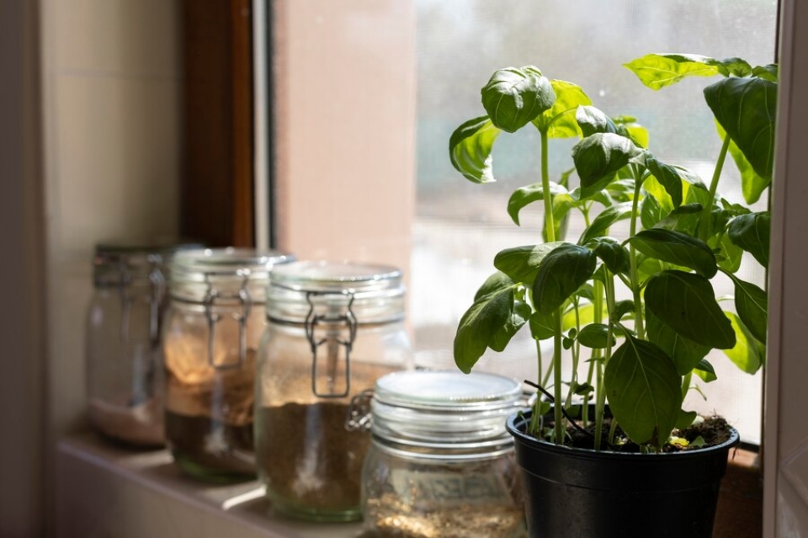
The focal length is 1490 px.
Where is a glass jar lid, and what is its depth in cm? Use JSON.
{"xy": [444, 409], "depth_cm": 95.4}
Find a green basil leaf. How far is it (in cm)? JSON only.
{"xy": [643, 391], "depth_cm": 77.9}
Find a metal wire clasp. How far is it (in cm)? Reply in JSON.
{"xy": [331, 341], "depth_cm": 104.6}
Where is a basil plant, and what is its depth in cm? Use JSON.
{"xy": [638, 273], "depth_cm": 84.4}
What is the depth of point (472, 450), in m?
0.957
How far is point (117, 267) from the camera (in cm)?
121.1
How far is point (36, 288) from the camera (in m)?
1.245
